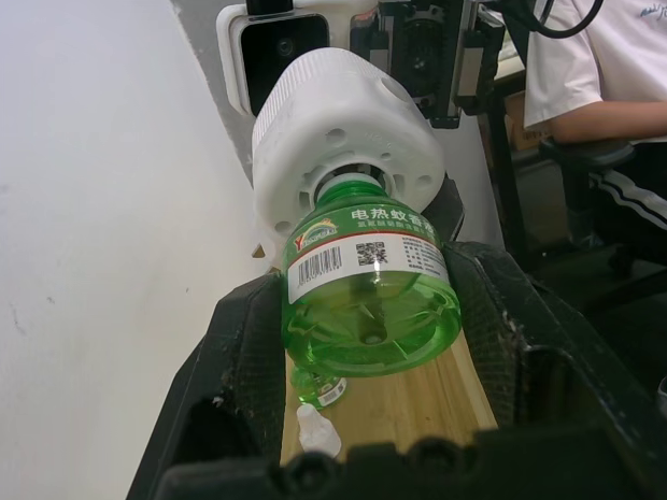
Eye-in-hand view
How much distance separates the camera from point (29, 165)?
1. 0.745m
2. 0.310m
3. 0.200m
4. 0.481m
2. 0.310m
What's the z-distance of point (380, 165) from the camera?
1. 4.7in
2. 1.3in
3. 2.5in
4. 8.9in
1. 4.7in
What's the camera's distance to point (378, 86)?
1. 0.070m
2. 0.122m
2. 0.122m
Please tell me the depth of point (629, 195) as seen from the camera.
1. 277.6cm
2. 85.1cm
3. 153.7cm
2. 85.1cm
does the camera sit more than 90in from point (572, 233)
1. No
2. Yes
1. No
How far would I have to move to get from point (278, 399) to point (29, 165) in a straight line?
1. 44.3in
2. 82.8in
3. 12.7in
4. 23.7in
3. 12.7in
